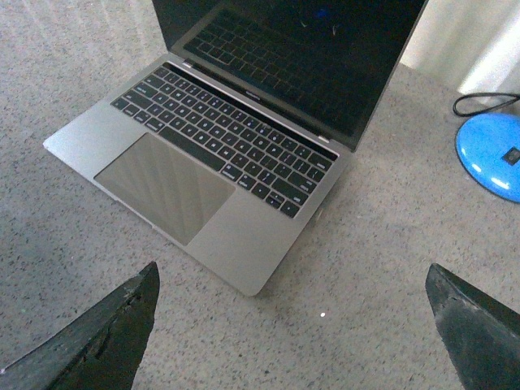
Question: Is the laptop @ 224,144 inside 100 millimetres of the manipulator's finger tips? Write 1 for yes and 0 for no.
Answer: 0

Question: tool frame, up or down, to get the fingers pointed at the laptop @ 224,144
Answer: down

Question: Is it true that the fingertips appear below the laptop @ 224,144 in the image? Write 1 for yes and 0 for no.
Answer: 1

